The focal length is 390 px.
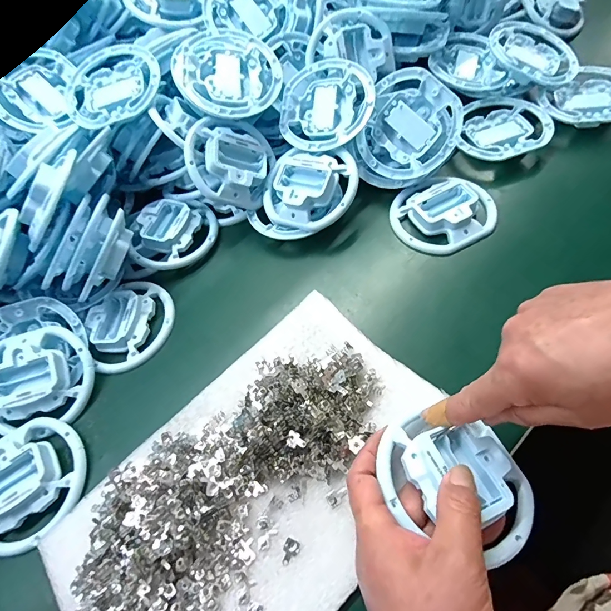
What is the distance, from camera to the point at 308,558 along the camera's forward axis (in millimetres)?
268

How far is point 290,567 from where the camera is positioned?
26.8 cm

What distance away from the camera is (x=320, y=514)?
0.918 feet

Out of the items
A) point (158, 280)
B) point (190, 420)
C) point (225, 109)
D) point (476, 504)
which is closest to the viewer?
point (476, 504)

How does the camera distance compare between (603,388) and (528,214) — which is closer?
(603,388)

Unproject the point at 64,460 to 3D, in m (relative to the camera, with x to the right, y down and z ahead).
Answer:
(-0.210, 0.135, 0.343)

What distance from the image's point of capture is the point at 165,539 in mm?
274

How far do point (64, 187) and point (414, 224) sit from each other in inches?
13.41

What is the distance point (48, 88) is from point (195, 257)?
26.2cm

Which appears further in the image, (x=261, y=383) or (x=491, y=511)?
(x=261, y=383)

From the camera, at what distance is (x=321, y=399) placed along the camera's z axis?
309 millimetres

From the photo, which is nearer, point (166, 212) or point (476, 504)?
point (476, 504)

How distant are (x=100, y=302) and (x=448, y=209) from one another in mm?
372

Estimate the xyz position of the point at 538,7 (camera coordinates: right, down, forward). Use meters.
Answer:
(0.315, -0.403, 0.532)

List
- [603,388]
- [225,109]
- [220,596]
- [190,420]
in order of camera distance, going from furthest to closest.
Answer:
1. [225,109]
2. [190,420]
3. [220,596]
4. [603,388]

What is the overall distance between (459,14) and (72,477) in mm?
678

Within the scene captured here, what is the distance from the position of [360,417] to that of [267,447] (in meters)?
0.076

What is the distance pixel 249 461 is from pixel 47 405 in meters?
0.204

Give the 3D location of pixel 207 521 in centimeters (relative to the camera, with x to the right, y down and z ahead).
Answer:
(-7.1, 15.6, 28.4)

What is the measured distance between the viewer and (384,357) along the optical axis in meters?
0.336

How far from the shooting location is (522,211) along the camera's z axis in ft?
1.323

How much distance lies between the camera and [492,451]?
0.266 metres

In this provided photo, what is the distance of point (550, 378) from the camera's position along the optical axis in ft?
0.663
